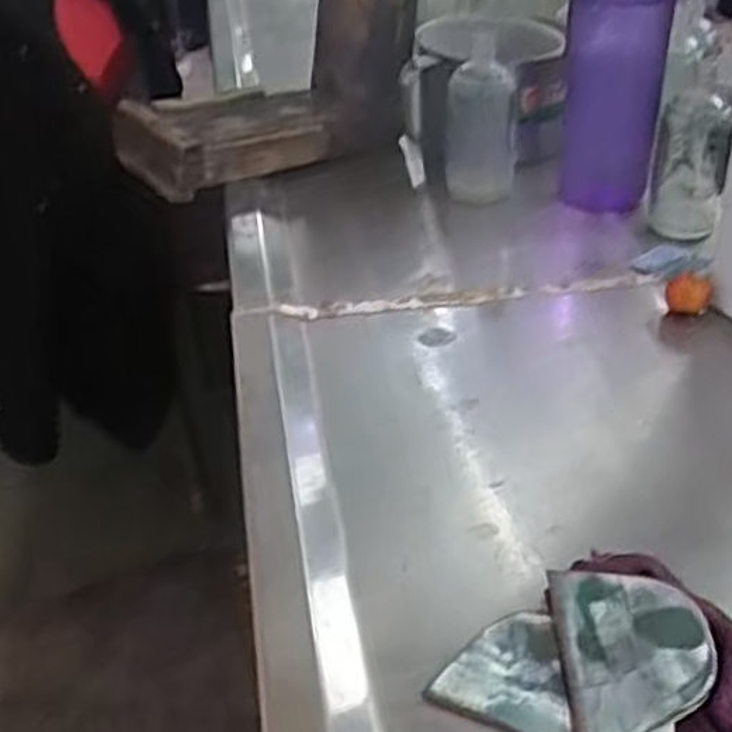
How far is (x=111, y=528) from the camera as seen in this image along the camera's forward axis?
5.062 feet

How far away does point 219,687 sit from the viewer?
3.582 feet

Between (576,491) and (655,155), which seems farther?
(655,155)

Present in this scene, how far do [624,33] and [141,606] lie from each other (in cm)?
85.9

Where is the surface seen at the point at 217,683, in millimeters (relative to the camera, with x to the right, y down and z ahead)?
(-163, 350, 1098)

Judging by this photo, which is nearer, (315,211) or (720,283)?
(720,283)

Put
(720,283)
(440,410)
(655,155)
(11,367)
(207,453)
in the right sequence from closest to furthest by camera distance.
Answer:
(440,410), (720,283), (655,155), (11,367), (207,453)

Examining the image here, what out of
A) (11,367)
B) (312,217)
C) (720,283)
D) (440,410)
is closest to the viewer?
(440,410)

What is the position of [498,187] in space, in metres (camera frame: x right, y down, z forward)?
(0.107, -0.144, 0.798)

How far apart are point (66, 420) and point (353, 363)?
0.929 metres

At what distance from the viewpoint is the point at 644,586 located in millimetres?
405

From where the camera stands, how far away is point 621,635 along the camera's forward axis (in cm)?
38.9

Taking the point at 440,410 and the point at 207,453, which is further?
the point at 207,453

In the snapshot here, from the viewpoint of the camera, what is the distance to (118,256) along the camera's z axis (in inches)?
50.77

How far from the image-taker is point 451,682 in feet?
1.294

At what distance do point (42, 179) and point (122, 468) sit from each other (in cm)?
46.6

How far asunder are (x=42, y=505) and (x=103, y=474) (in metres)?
0.105

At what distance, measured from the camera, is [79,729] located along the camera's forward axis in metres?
1.097

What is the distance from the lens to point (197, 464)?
4.928 ft

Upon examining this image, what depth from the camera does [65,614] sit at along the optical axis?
4.015ft

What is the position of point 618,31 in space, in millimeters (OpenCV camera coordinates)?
(186, -245, 720)

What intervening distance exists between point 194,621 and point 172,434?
1.205 feet

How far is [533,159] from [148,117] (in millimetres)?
327
